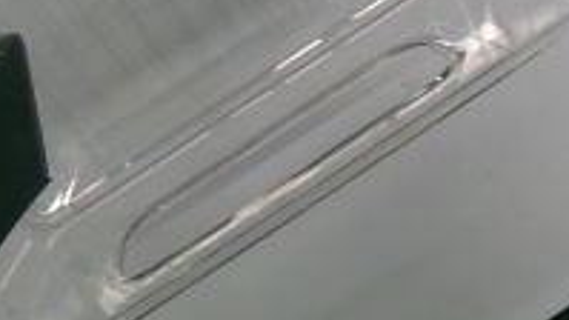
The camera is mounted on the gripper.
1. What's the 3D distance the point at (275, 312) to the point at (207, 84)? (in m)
0.082 meters
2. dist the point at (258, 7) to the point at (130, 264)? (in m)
0.088 meters
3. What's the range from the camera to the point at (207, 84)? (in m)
0.182 meters
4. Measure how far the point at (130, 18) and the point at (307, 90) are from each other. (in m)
0.055 meters
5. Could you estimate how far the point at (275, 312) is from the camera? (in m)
0.214 meters
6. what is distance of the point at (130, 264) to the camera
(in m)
0.197 meters
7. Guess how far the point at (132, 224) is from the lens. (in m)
0.193 meters
